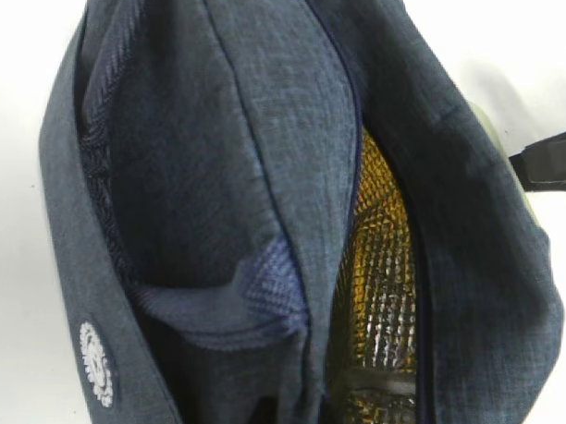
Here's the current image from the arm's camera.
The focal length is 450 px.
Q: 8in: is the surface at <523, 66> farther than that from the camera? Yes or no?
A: Yes.
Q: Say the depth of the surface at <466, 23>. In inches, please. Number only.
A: 14.6
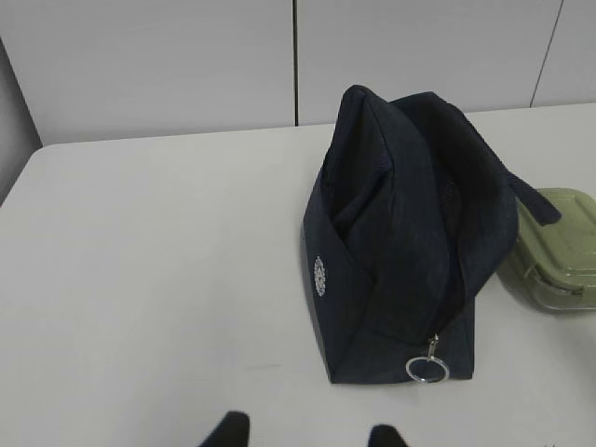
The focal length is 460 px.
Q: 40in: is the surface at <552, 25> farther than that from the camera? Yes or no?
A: No.
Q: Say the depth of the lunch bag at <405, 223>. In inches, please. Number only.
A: 11.9
